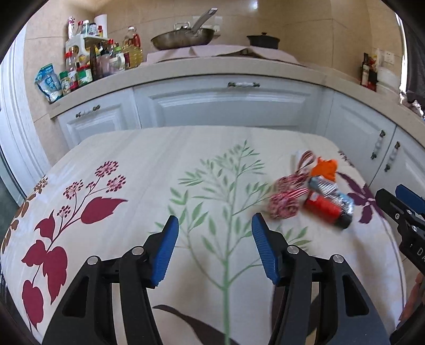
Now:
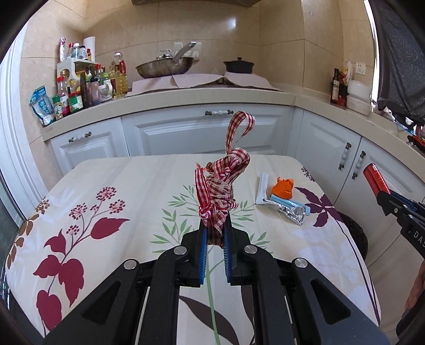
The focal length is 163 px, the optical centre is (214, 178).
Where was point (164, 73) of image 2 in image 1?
[182, 45]
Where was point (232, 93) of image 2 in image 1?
[258, 64]
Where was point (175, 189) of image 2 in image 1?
[189, 164]
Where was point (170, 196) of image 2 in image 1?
[183, 172]
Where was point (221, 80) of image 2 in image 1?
[245, 51]
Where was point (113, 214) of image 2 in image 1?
[109, 193]
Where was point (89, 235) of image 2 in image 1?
[79, 218]
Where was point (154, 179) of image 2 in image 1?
[165, 151]
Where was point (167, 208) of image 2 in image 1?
[177, 187]
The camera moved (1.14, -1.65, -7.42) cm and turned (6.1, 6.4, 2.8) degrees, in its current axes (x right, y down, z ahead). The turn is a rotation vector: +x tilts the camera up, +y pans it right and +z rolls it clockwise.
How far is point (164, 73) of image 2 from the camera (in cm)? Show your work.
Match in image 1: (182, 45)
Lens distortion: too large to triangulate
Depth by eye: about 64.8 cm
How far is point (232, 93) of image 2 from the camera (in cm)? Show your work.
Match in image 1: (258, 64)
Lens distortion: too large to triangulate
Depth by eye: about 58.8 cm
